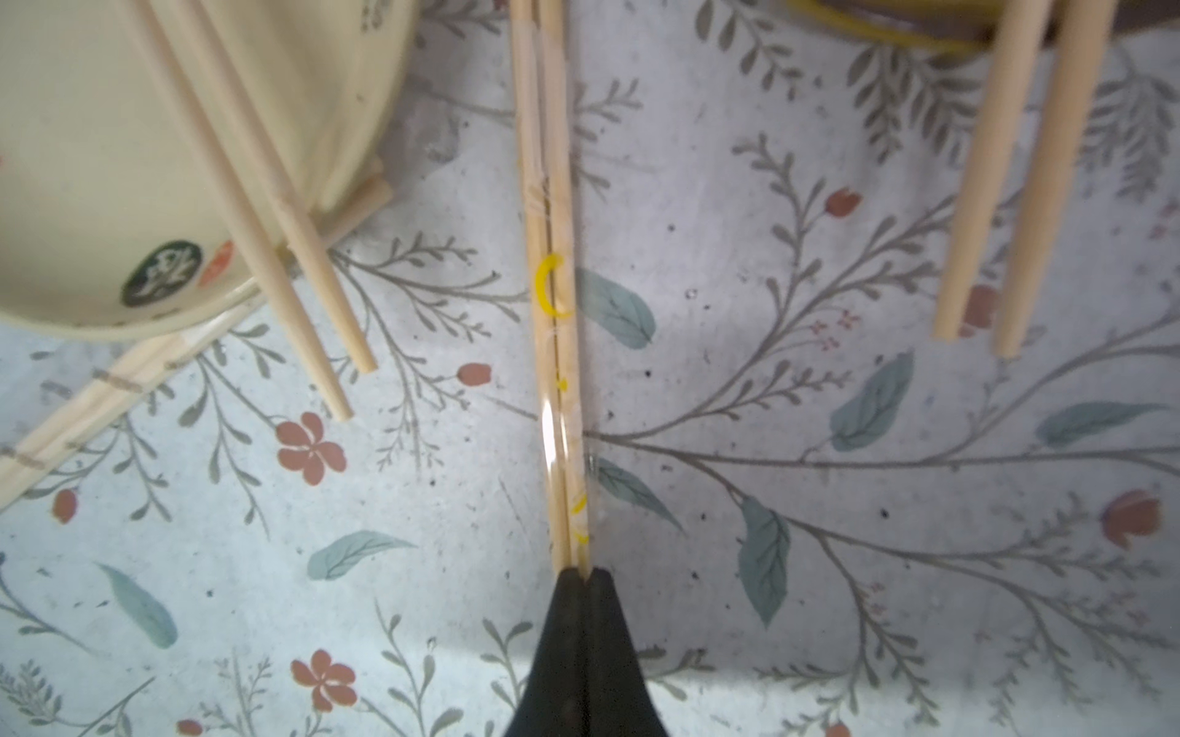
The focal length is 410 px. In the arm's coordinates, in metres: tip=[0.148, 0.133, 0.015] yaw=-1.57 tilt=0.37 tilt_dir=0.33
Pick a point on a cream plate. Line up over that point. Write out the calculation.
Cream plate: at (120, 265)
Where the gripper would land: (591, 575)
Gap right in the picture ≈ -0.106 m
Gap up in the picture ≈ 0.071 m
Picture right, in the arm's axes = (cos(yaw), sin(yaw)) = (cos(-1.57), sin(-1.57)) = (0.001, -1.000)
Picture up, in the arm's axes = (-sin(yaw), cos(yaw)) = (1.000, 0.001)
Move = gap right × picture right + gap up × picture up = -0.106 × (0.001, -1.000) + 0.071 × (1.000, 0.001) = (0.071, 0.106) m
Target = tip + move = (0.148, 0.133) + (0.071, 0.106) = (0.219, 0.239) m
Length of the move = √(0.071² + 0.106²) = 0.128 m
Already lined up (within 0.02 m)? 0.128 ≥ 0.02, so no
